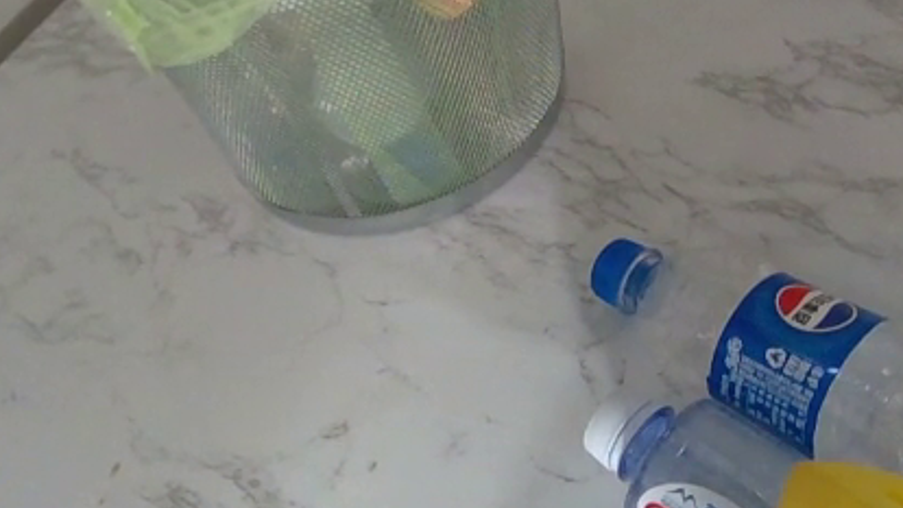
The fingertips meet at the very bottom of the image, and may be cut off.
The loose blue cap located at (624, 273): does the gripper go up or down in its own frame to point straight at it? down
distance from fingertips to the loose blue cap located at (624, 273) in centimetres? 30.3cm
